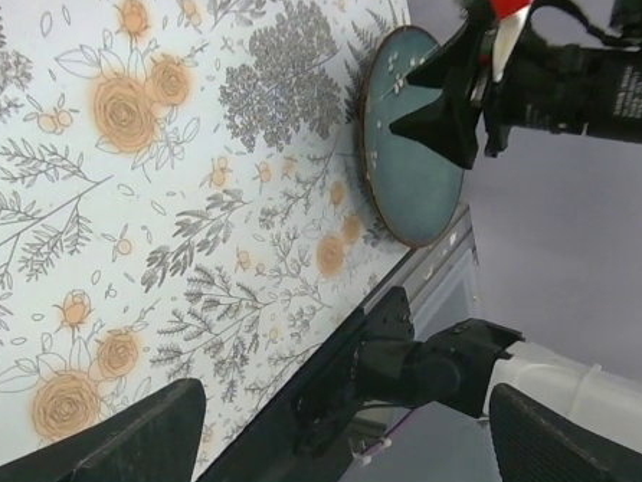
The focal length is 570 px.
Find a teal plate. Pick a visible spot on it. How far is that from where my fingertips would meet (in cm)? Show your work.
Where the fingertips would meet: at (341, 393), depth ≈ 14.9 cm
Teal plate: at (413, 186), depth ≈ 59.3 cm
Forward = object depth - fingertip depth = 59.3 - 14.9 = 44.4 cm
Right of the fingertips ≈ 7.1 cm
Down from the fingertips ≈ -16.3 cm
Straight-line distance = √(forward² + right² + down²) = √(44.4² + 7.1² + (-16.3)²) = 47.8 cm
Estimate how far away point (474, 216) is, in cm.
74.0
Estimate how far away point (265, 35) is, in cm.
41.3
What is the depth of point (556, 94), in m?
0.373
